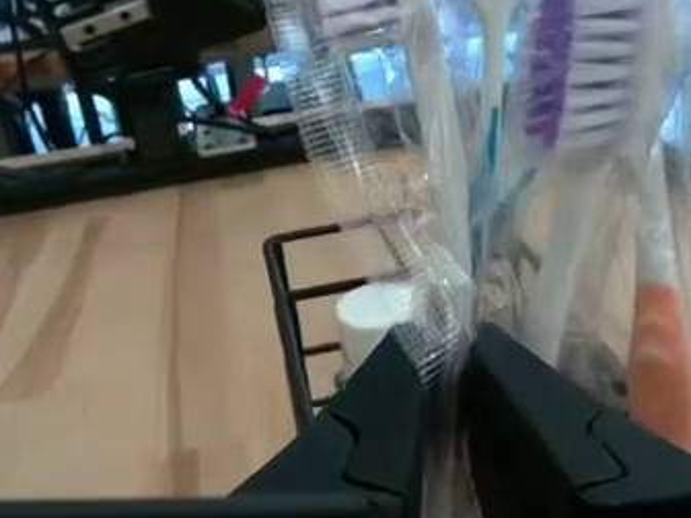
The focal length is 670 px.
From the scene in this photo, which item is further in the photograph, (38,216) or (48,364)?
(38,216)

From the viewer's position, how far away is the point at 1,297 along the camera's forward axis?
0.432 metres

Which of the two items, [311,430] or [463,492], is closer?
[311,430]

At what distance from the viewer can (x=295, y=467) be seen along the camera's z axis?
6.3cm

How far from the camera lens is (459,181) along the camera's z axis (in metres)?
0.092

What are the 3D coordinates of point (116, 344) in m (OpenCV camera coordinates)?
(-0.121, 0.045, 0.367)

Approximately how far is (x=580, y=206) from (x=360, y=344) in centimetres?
7.6

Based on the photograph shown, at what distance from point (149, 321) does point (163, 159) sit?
235 mm

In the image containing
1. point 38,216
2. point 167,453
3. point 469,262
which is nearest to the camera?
point 469,262

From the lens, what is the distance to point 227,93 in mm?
626

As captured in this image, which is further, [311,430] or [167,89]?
[167,89]

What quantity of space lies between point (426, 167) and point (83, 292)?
1.237 ft

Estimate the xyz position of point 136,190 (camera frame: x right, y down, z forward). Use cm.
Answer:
(-17.4, -5.8, 57.5)

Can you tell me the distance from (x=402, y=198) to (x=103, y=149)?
56.8cm

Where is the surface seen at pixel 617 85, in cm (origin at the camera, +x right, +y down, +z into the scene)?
(3.8, -2.4, 9.0)

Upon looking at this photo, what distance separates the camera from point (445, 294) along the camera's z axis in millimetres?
94

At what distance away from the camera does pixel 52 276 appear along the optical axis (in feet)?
1.481

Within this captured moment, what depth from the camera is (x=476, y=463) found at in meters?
0.095

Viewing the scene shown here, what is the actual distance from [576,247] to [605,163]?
0.51 inches

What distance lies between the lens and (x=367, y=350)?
0.158 m

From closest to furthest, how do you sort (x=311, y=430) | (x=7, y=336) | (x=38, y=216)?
(x=311, y=430) < (x=7, y=336) < (x=38, y=216)

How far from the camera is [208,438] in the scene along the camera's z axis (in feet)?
0.952
